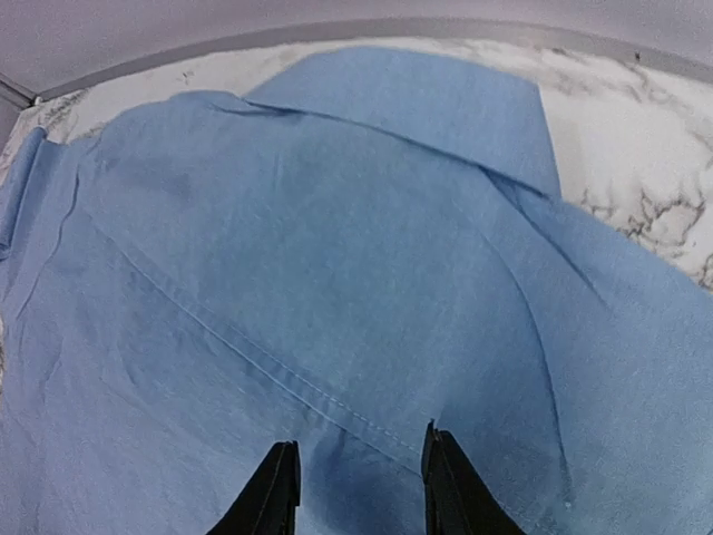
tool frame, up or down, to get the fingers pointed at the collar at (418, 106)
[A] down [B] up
B
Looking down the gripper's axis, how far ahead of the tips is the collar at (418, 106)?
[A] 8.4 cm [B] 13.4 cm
A
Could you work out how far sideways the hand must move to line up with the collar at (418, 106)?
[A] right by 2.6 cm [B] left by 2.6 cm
A
